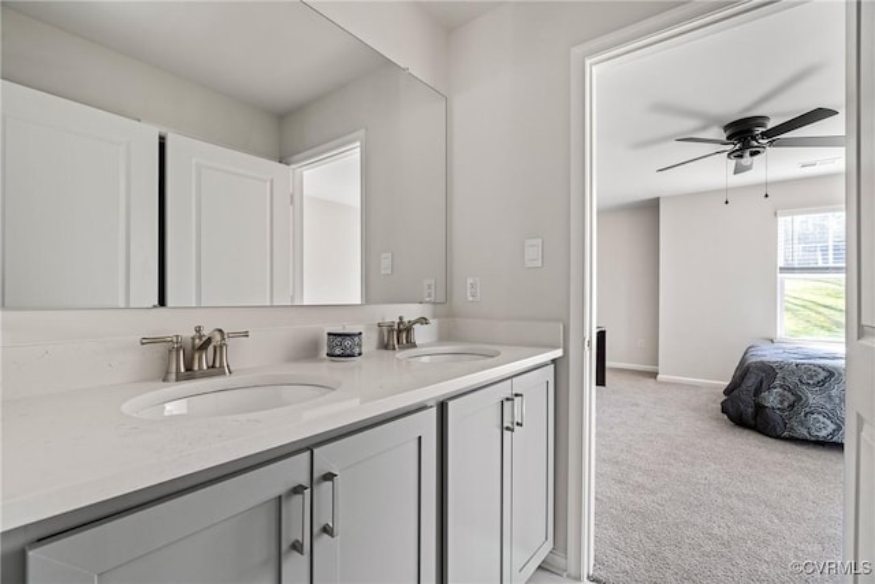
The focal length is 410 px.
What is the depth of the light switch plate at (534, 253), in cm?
169.5
